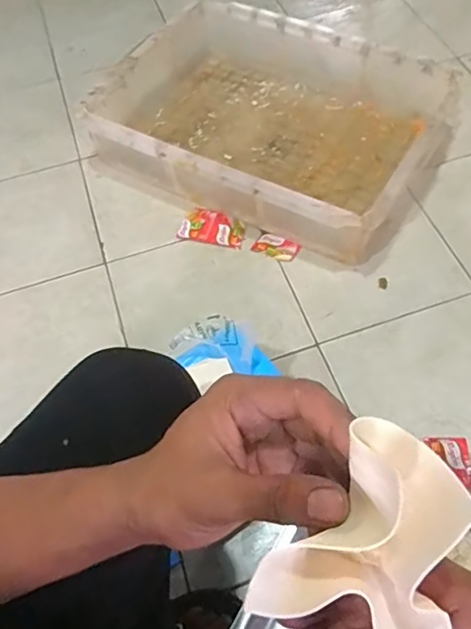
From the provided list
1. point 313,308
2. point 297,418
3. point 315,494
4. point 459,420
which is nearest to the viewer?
point 315,494

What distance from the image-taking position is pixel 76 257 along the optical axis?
3.420 ft

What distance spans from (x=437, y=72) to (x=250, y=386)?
105.0 centimetres

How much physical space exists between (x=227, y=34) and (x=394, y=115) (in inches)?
17.26

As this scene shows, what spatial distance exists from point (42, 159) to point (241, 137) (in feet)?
1.44

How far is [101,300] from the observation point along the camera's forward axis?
99.8 cm

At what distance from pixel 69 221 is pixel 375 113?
2.279 ft

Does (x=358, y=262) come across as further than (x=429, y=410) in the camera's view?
Yes

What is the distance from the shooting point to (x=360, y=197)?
105.2 centimetres

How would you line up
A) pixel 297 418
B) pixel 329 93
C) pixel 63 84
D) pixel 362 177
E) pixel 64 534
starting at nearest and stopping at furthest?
pixel 297 418
pixel 64 534
pixel 362 177
pixel 329 93
pixel 63 84

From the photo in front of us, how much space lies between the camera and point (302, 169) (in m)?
1.12

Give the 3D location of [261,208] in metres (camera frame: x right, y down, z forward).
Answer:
(0.049, -0.198, 1.022)

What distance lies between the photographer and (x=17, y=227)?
1.10 metres

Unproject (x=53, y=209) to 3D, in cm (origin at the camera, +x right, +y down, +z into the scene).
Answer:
(-36.7, -21.1, 111.5)

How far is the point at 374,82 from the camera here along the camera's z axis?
1151mm

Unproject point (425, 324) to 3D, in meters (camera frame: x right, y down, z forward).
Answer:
(0.321, 0.018, 0.901)

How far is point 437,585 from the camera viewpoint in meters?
0.20

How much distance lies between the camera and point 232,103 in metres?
1.25

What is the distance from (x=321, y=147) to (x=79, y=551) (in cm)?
101.9

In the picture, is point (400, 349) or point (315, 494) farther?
point (400, 349)

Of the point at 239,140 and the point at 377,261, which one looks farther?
the point at 239,140

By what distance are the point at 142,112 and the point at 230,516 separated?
118.4cm

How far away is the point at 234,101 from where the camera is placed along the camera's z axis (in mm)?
1253
